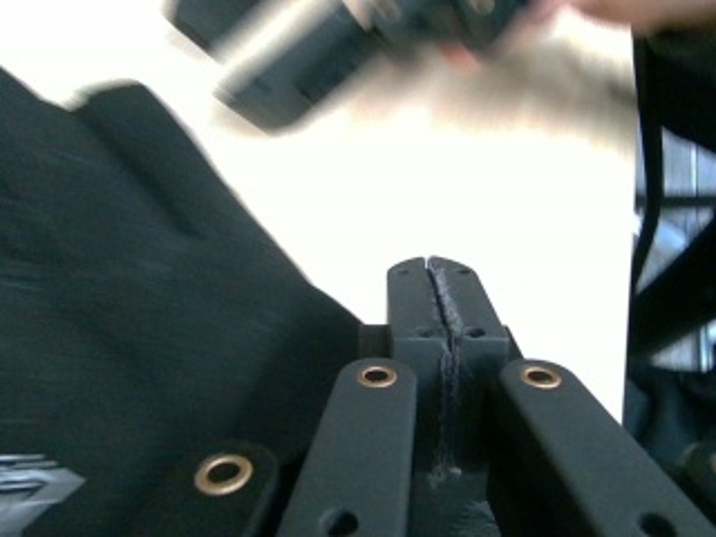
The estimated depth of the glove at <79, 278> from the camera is 0.102m.
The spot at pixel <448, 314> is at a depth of 0.084m.
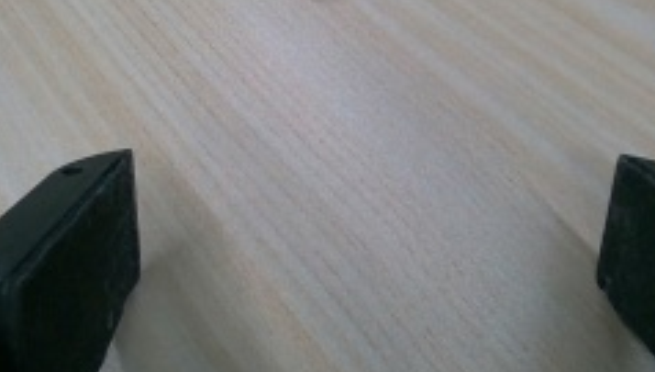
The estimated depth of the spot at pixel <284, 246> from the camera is 0.108m.
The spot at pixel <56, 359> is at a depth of 0.067m.
